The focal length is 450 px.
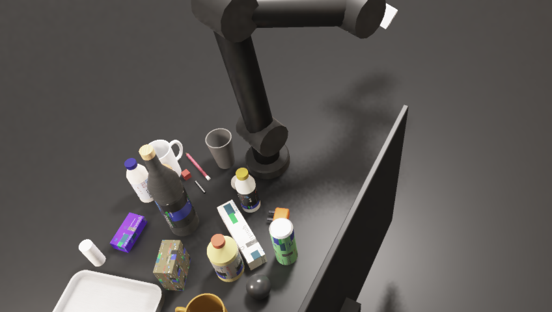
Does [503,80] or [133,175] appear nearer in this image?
[133,175]

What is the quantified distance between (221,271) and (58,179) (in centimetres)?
64.1

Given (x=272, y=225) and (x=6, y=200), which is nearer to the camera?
(x=272, y=225)

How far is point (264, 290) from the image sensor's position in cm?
99.8

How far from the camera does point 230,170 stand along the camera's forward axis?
1.284m

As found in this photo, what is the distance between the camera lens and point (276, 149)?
1.183 metres

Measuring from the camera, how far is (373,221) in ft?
2.427

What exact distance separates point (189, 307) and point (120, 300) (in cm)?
22.2

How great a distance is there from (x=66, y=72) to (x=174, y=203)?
92.4 cm

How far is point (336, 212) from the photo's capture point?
3.785 ft

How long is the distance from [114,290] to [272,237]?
418 mm

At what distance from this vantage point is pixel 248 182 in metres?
1.105

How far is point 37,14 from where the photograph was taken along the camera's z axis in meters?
1.975

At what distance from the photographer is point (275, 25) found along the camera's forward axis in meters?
0.910

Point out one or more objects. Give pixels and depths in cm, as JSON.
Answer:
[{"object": "box", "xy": [172, 265], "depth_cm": 100.7}, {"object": "ball", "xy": [258, 286], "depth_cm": 99.5}, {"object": "bottle", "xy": [225, 258], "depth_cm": 99.2}, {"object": "pencil", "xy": [198, 166], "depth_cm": 129.7}]

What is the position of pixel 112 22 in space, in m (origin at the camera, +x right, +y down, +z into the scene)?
(-0.674, -0.550, 1.861)

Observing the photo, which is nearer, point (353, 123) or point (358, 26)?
point (358, 26)

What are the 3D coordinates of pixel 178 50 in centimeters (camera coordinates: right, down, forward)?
(-36.4, -39.3, 168.2)
